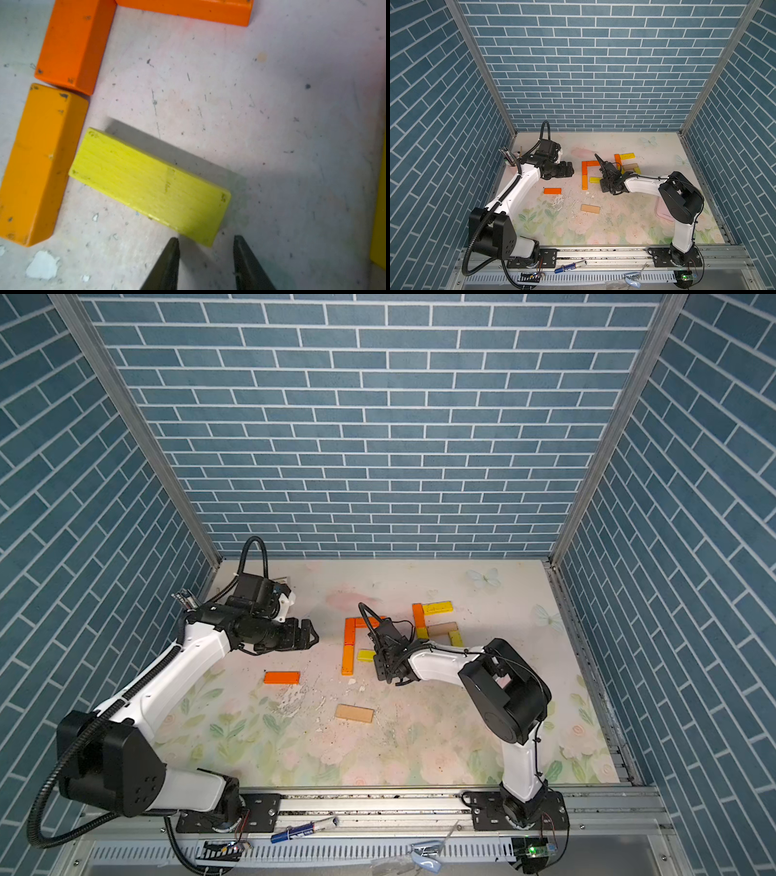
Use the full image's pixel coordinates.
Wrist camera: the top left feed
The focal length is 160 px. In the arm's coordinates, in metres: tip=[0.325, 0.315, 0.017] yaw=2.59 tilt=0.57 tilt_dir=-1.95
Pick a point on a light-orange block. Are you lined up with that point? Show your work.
Light-orange block: pixel (38, 163)
Where the gripper would land: (202, 243)
Error right in the image ≈ -0.098 m
Error up in the image ≈ 0.042 m
Image right, in the arm's axes = (cos(yaw), sin(yaw)) = (cos(2.59), sin(2.59)) = (-0.852, 0.524)
Image up, in the arm's axes = (-sin(yaw), cos(yaw)) = (-0.524, -0.852)
Move = error right × image right + error up × image up = -0.098 × (-0.852, 0.524) + 0.042 × (-0.524, -0.852) = (0.061, -0.087) m
Goal = tip + move = (0.325, 0.315) + (0.061, -0.087) = (0.386, 0.228) m
Distance to move = √(0.061² + (-0.087)²) = 0.106 m
Lined up (within 0.02 m)? 0.106 ≥ 0.02, so no
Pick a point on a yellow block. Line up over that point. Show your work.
Yellow block: pixel (148, 186)
Where the gripper would land: (202, 243)
Error right in the image ≈ -0.029 m
Error up in the image ≈ 0.032 m
Image right, in the arm's axes = (cos(yaw), sin(yaw)) = (cos(2.59), sin(2.59)) = (-0.852, 0.524)
Image up, in the arm's axes = (-sin(yaw), cos(yaw)) = (-0.524, -0.852)
Move = error right × image right + error up × image up = -0.029 × (-0.852, 0.524) + 0.032 × (-0.524, -0.852) = (0.008, -0.042) m
Goal = tip + move = (0.325, 0.315) + (0.008, -0.042) = (0.333, 0.273) m
Distance to move = √(0.008² + (-0.042)²) = 0.043 m
Already lined up (within 0.02 m)? 0.043 ≥ 0.02, so no
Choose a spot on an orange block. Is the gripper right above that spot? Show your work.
Orange block: pixel (76, 42)
Where the gripper would land: (202, 243)
Error right in the image ≈ -0.077 m
Error up in the image ≈ 0.110 m
Image right, in the arm's axes = (cos(yaw), sin(yaw)) = (cos(2.59), sin(2.59)) = (-0.852, 0.524)
Image up, in the arm's axes = (-sin(yaw), cos(yaw)) = (-0.524, -0.852)
Move = error right × image right + error up × image up = -0.077 × (-0.852, 0.524) + 0.110 × (-0.524, -0.852) = (0.008, -0.134) m
Goal = tip + move = (0.325, 0.315) + (0.008, -0.134) = (0.333, 0.181) m
Distance to move = √(0.008² + (-0.134)²) = 0.134 m
Lined up (within 0.02 m)? 0.134 ≥ 0.02, so no
